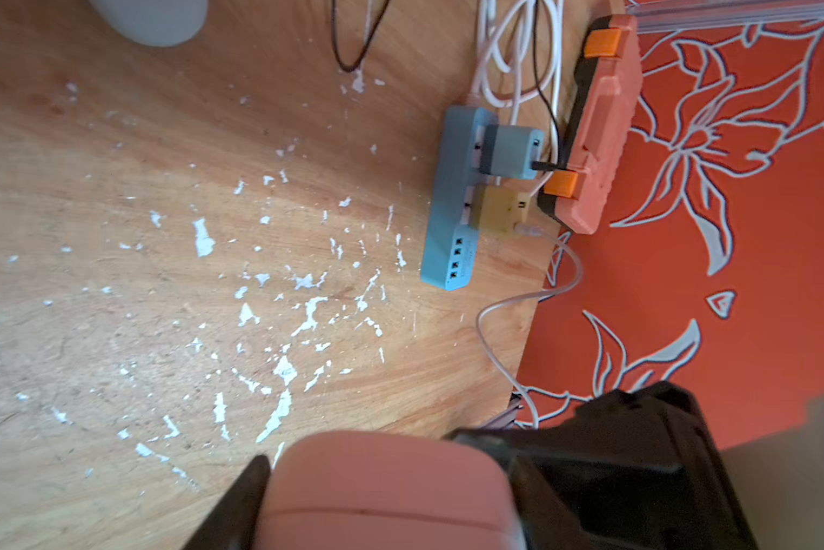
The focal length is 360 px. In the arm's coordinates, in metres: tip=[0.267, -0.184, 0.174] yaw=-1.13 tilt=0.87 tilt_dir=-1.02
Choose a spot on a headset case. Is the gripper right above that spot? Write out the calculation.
Headset case: at (386, 511)
Spot straight below the gripper: (160, 294)
Gap right in the image ≈ -0.018 m (measured parallel to the ground, though from here the point appears right of the landing spot)
Gap up in the image ≈ 0.020 m (measured parallel to the ground, though from here the point appears below the landing spot)
Image right, in the arm's axes = (cos(yaw), sin(yaw)) = (cos(-1.13), sin(-1.13)) = (0.427, -0.904)
Image up, in the arm's axes = (-sin(yaw), cos(yaw)) = (0.904, 0.427)
Move = gap right × image right + gap up × image up = -0.018 × (0.427, -0.904) + 0.020 × (0.904, 0.427) = (0.010, 0.025) m
Target = tip + move = (0.267, -0.184) + (0.010, 0.025) = (0.277, -0.159) m
Distance to move = √(0.010² + 0.025²) = 0.027 m
Lined up (within 0.02 m)? 0.027 ≥ 0.02, so no
